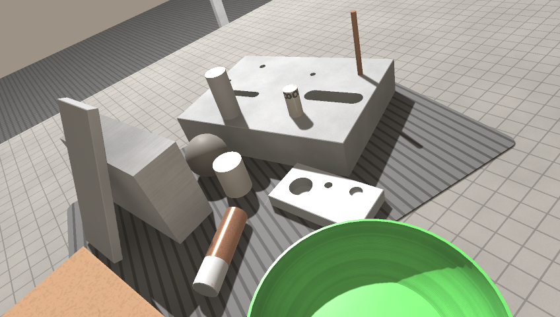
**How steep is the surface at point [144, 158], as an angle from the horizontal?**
0°

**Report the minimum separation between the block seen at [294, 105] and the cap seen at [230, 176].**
0.026 meters

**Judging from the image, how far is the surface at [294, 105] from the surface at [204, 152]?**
0.088 meters

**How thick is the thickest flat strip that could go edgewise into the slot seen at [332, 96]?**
0.016 meters

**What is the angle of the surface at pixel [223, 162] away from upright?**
90°

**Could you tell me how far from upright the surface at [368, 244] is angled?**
36°

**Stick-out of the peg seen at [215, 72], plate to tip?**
0.045 meters

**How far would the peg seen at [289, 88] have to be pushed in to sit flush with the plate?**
0.026 meters

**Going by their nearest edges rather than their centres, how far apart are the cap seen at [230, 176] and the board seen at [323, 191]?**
0.028 meters

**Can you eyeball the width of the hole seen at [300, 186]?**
0.019 meters

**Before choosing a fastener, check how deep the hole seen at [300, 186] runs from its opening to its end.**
0.010 meters

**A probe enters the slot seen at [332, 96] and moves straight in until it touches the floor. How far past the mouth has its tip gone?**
0.010 meters

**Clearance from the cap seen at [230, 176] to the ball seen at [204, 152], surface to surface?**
0.008 meters

